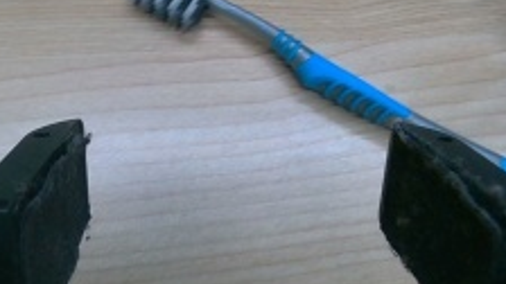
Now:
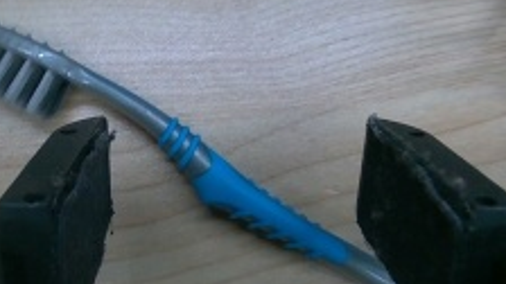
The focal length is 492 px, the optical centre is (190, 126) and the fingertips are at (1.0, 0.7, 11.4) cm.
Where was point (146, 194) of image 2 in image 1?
[259, 84]
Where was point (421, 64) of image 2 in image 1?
[441, 19]
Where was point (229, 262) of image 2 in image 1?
[321, 128]
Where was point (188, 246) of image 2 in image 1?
[292, 117]
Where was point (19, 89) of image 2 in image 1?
[176, 6]
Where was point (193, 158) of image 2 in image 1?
[297, 54]
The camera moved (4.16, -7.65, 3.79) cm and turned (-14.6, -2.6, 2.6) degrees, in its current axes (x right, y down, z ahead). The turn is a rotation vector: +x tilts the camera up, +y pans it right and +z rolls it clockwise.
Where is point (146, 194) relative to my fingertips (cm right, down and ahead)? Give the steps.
Same point in image 1: (259, 84)
Lens distortion: small
Corrected for the turn = (259, 84) rotated by (14.6, 2.6, -2.6) degrees = (282, -53)
Parallax in y = -53 - 194 = -247 px
Pixels from centre = -53 - 126 = -179 px
Depth = (focal length × move down - pixels from centre × move ahead) / parallax = (492 × (-7.65) - (-179) × 3.79) / (-247) = (-3763.8 - (-678.41)) / (-247) = -3085.39 / (-247) = 12.5 cm
Right of the camera = (x - centre x) × depth / focal length = (146 - 190) × 12.5 / 492 = -1.1 cm
Down from the camera = (y - centre y) × depth / focal length = (194 - 126) × 12.5 / 492 = 1.7 cm
From the fingertips = (right, down, depth) - fingertips = (-1.1, 1.7, 12.5) - (1.0, 0.7, 11.4) = (-2.1, 1.0, 1.1) cm
Would closing now pinch that exact spot? maybe
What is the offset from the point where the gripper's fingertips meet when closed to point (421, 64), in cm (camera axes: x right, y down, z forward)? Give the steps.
Same point in image 1: (441, 19)
Lens distortion: small
Corrected for the turn = (441, 19) rotated by (14.6, 2.6, -2.6) degrees = (488, -142)
Parallax in y = -142 - 64 = -206 px
Pixels from centre = -142 - 126 = -268 px
Depth = (focal length × move down - pixels from centre × move ahead) / parallax = (492 × (-7.65) - (-268) × 3.79) / (-206) = (-3763.8 - (-1015.72)) / (-206) = -2748.08 / (-206) = 13.3 cm
Right of the camera = (x - centre x) × depth / focal length = (421 - 190) × 13.3 / 492 = 6.2 cm
Down from the camera = (y - centre y) × depth / focal length = (64 - 126) × 13.3 / 492 = -1.7 cm
From the fingertips = (right, down, depth) - fingertips = (6.2, -1.7, 13.3) - (1.0, 0.7, 11.4) = (5.2, -2.4, 1.9) cm
Would closing now pinch that exact spot? no
